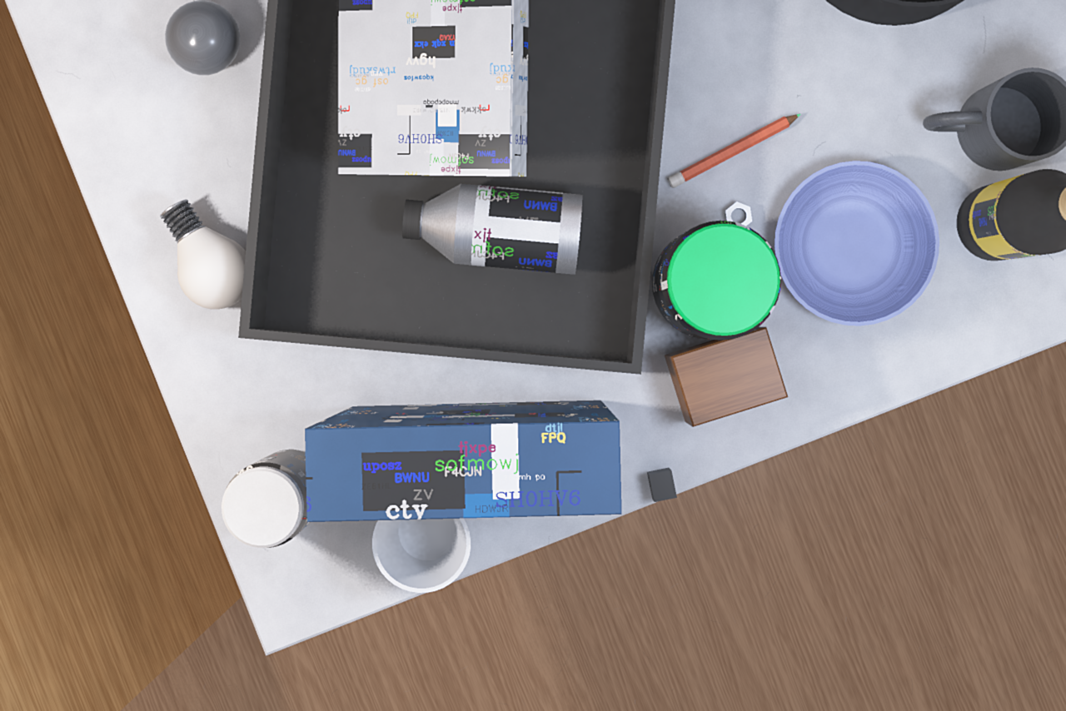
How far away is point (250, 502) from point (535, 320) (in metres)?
0.280

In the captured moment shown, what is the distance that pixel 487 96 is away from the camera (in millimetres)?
1222

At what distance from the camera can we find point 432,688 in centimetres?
212.5

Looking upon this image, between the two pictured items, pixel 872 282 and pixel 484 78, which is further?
pixel 872 282

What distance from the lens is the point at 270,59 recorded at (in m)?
1.275

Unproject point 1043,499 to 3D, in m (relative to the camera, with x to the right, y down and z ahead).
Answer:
(0.628, 0.177, 2.121)

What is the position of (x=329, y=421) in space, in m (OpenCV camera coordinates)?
(-0.134, 0.044, 1.138)

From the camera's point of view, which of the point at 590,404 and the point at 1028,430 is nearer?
the point at 590,404

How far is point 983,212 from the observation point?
1.270 meters

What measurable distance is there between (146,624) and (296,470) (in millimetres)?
469

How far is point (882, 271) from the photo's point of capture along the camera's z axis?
1349 millimetres

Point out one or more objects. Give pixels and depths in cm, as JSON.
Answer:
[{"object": "pencil", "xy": [731, 151], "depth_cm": 134.2}]

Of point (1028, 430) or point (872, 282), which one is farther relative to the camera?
point (1028, 430)

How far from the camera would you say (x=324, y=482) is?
1065mm

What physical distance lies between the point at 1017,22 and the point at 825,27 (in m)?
0.150

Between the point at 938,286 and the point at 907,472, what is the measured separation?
31.68 inches

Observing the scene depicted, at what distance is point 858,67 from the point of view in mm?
1350

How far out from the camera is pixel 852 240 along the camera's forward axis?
1.348 m
